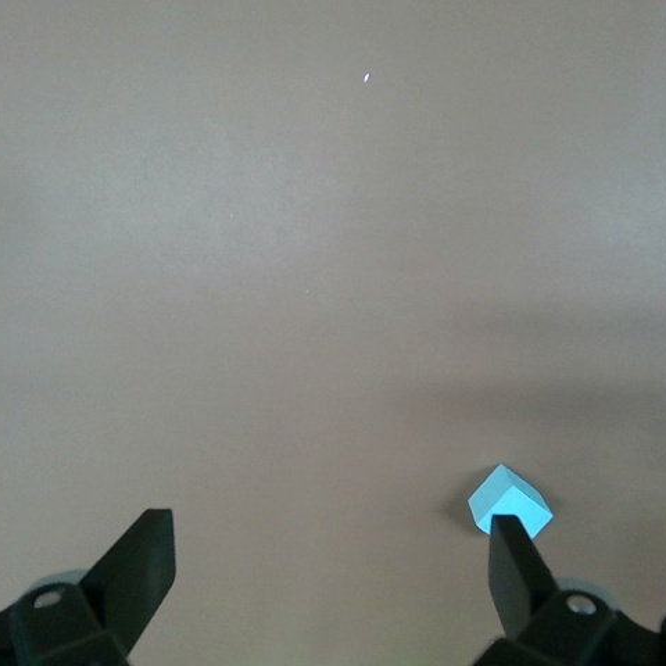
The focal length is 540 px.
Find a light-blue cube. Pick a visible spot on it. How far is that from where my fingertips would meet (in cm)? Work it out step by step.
Where the fingertips would meet: pixel (332, 542), depth ≈ 16.4 cm
Light-blue cube: pixel (505, 493), depth ≈ 57.9 cm
Forward = object depth - fingertip depth = 57.9 - 16.4 = 41.5 cm
Right of the fingertips ≈ 16.1 cm
Down from the fingertips ≈ 10.4 cm
Total distance = √(forward² + right² + down²) = √(41.5² + 16.1² + 10.4²) = 45.7 cm
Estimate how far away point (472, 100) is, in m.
0.57
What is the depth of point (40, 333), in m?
0.62
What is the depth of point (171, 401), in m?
0.63
